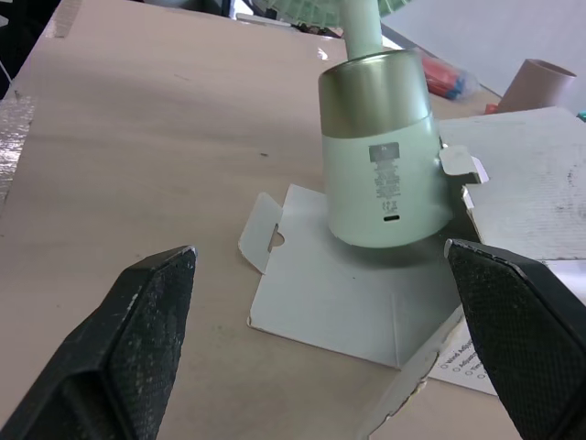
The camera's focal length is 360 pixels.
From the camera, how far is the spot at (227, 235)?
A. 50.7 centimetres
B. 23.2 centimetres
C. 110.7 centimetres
B
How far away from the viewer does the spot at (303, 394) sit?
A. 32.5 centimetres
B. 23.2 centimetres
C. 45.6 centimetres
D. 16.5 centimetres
D
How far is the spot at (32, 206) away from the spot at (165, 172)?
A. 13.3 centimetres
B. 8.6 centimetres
B
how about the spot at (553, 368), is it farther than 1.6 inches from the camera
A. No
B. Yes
B
